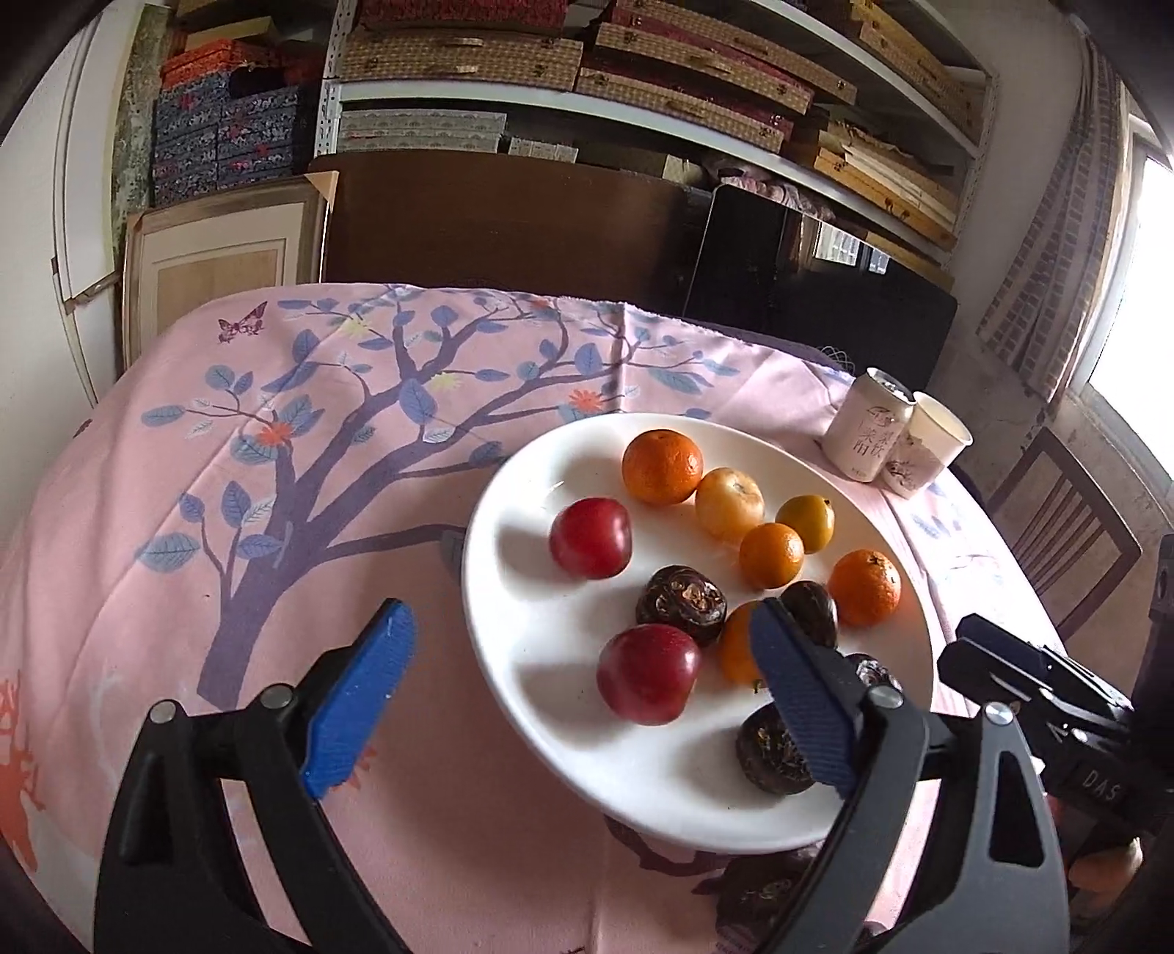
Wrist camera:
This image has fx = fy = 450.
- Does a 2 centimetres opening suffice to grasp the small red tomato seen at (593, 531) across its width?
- no
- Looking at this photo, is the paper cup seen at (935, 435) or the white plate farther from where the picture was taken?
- the paper cup
